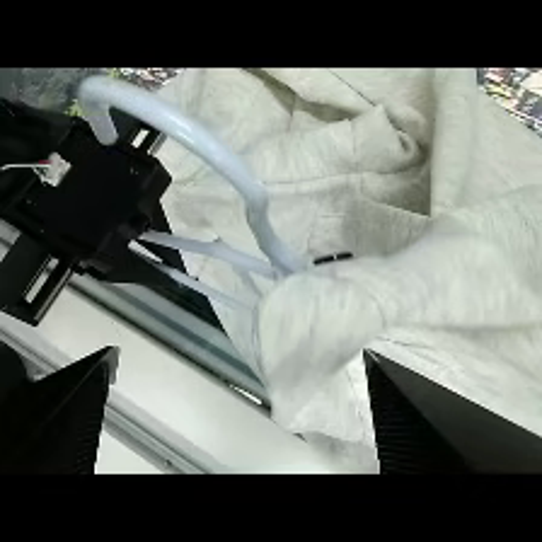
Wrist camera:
<question>Distance between the surface at column 44, row 330 and the surface at column 170, row 383 please
a. 16.6 centimeters b. 7.6 centimeters c. 3.5 centimeters</question>
<answer>a. 16.6 centimeters</answer>
<question>How far does the surface at column 170, row 383 lie from the point of view of this shot?
a. 57.2 centimeters b. 23.4 centimeters c. 15.0 centimeters d. 36.6 centimeters</question>
<answer>a. 57.2 centimeters</answer>
<question>In this image, which is closer: the surface at column 460, row 139 or the surface at column 185, row 301?
a. the surface at column 460, row 139 b. the surface at column 185, row 301</question>
<answer>a. the surface at column 460, row 139</answer>
<question>Which object lies further away from the lens, the surface at column 528, row 393 or the surface at column 20, row 352?
a. the surface at column 528, row 393 b. the surface at column 20, row 352</question>
<answer>b. the surface at column 20, row 352</answer>
<question>What distance separates the surface at column 93, row 330 from the camera?
a. 59.6 centimeters b. 117.0 centimeters</question>
<answer>a. 59.6 centimeters</answer>
